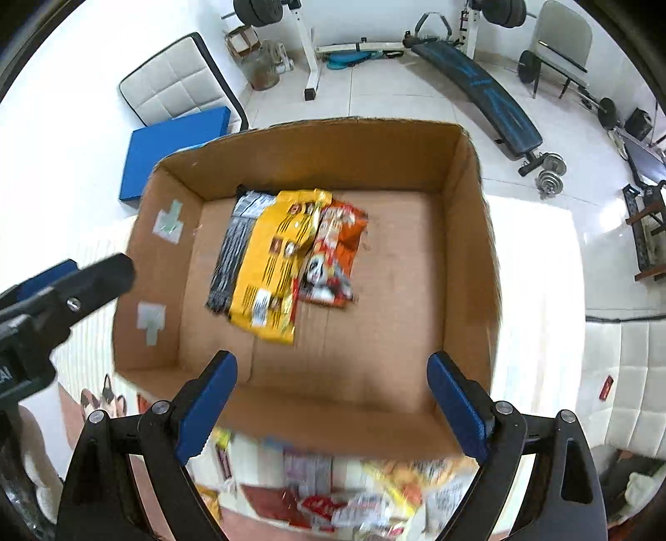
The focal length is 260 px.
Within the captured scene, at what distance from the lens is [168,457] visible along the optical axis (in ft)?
0.145

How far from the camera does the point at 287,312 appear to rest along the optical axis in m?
0.259

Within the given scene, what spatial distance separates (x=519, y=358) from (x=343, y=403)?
19.6 cm

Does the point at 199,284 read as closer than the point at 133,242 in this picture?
No

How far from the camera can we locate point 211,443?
26.3cm

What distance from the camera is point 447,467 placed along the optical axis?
205 millimetres

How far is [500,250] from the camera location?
0.779 ft

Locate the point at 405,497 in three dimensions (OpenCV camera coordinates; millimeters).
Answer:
(83, 244, 205)

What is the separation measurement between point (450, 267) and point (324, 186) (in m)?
0.166

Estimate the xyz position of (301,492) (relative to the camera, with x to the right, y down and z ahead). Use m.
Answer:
(-0.038, 0.255, 0.231)

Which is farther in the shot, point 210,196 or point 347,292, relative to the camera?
point 210,196

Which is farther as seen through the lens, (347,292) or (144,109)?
(144,109)

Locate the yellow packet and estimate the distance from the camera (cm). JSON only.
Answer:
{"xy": [274, 258], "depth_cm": 26.1}

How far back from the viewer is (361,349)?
0.825ft

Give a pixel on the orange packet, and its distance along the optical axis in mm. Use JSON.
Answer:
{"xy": [336, 232], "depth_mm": 259}

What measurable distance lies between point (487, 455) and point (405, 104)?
1.453 meters

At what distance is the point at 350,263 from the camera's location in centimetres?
26.6

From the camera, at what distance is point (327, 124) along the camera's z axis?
7.63 inches

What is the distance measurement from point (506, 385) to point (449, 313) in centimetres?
10.8
